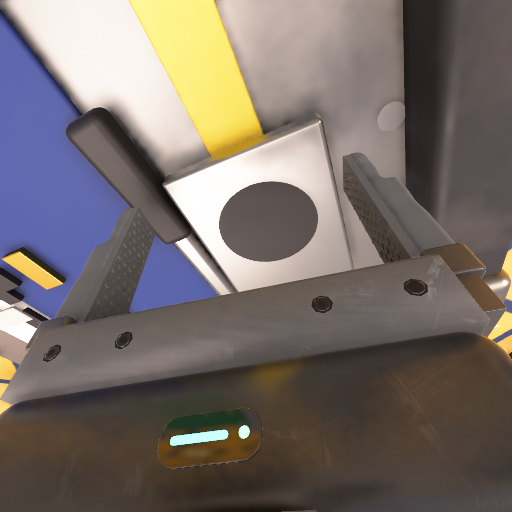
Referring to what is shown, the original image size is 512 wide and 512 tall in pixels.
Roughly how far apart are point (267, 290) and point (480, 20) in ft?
0.429

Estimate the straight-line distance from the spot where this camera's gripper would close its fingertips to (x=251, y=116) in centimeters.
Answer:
4.7

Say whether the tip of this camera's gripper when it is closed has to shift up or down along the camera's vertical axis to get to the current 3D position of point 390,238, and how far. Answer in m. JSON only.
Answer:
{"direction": "down", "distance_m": 0.026}

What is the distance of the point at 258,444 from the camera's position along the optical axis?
46 mm

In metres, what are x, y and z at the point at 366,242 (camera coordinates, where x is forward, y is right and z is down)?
(0.229, 0.092, -0.011)

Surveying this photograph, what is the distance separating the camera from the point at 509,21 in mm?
103

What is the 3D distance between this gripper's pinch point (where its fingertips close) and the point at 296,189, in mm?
40

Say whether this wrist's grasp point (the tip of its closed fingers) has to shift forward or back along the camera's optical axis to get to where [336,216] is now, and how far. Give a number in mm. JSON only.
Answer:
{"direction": "forward", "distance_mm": 36}

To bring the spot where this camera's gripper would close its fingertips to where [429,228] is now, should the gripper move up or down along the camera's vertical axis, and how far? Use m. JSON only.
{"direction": "down", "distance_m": 0.023}

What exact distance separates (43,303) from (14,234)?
0.082 metres

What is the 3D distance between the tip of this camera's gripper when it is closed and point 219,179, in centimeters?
2.3

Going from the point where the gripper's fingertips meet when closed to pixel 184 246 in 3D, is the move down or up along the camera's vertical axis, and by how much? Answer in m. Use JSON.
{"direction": "down", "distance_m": 0.025}

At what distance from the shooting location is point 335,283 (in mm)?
67

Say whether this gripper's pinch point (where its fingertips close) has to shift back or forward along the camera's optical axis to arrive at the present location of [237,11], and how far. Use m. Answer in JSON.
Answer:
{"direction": "back", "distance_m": 0.024}

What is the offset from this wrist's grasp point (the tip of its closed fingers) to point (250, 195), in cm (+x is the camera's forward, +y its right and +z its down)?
(2.0, 0.5, -0.6)

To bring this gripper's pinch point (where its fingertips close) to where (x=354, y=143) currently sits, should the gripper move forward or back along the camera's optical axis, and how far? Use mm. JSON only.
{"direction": "forward", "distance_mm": 20}

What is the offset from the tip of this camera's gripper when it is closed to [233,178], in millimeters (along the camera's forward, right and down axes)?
(13, -5, -14)

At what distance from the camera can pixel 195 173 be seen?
16.1 cm

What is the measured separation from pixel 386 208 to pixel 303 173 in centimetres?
7.3

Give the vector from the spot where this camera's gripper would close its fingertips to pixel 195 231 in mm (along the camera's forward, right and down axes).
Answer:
(39, -34, 15)
